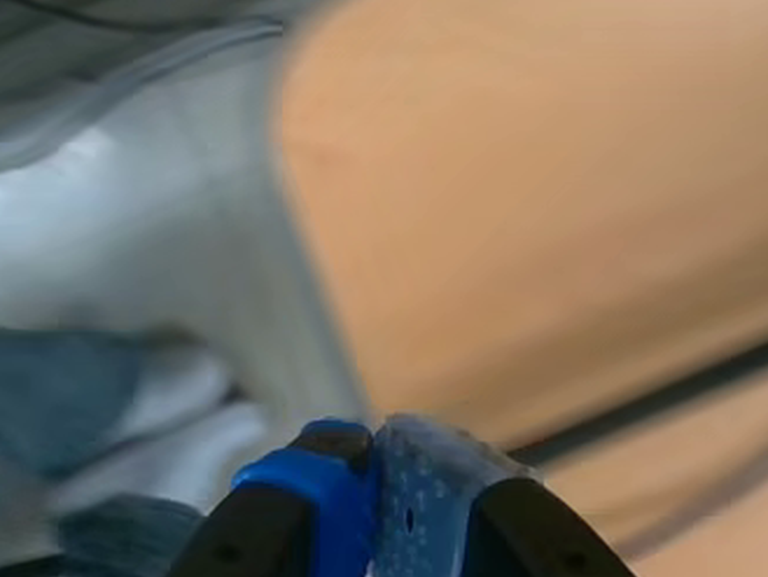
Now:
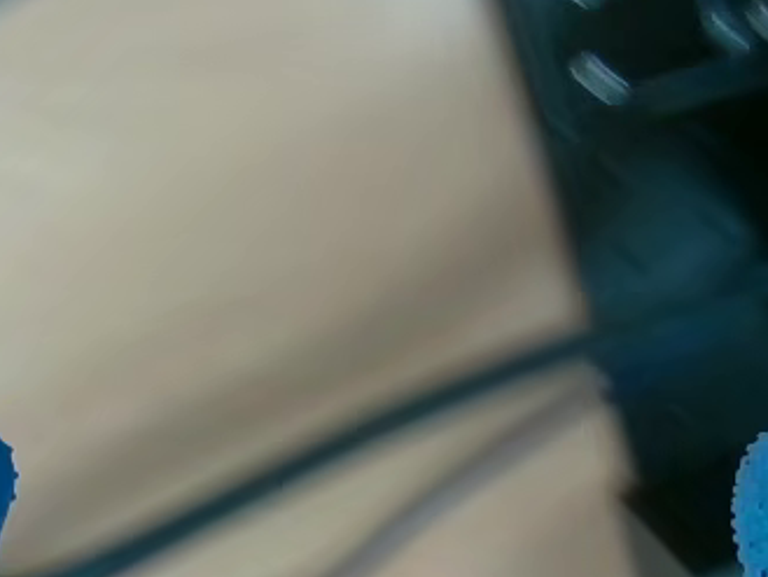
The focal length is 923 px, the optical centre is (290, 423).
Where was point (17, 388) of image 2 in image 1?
[444, 290]
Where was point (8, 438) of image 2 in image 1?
[428, 337]
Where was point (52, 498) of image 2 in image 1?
[461, 396]
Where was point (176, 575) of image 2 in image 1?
[565, 476]
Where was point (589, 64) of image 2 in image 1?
out of view
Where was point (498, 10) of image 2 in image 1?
out of view
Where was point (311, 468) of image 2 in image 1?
[741, 374]
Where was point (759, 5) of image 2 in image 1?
out of view
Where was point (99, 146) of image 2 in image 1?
[557, 59]
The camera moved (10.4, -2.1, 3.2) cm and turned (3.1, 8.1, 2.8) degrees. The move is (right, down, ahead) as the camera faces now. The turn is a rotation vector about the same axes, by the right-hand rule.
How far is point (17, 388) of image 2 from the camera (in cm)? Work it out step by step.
Match in image 1: (444, 290)
Lens distortion: small
With the camera's turn undone = (444, 290) rotated by (-3.1, -8.1, -2.8) degrees = (306, 338)
Shift in x = 306 − 17 = 289 px
Pixels from centre = 306 − 290 = 16 px
Depth = (focal length × move right − pixels from centre × move ahead) ÷ shift = (923 × 10.4 − 16 × 3.2) ÷ 289 = (9599.2 − 51.2) ÷ 289 = 9548 ÷ 289 = 33.0 cm
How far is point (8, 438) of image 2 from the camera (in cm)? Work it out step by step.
Match in image 1: (428, 337)
Lens distortion: small
With the camera's turn undone = (428, 337) rotated by (-3.1, -8.1, -2.8) degrees = (293, 385)
Shift in x = 293 − 8 = 285 px
Pixels from centre = 293 − 290 = 3 px
Depth = (focal length × move right − pixels from centre × move ahead) ÷ shift = (923 × 10.4 − 3 × 3.2) ÷ 285 = (9599.2 − 9.6) ÷ 285 = 9589.6 ÷ 285 = 33.6 cm
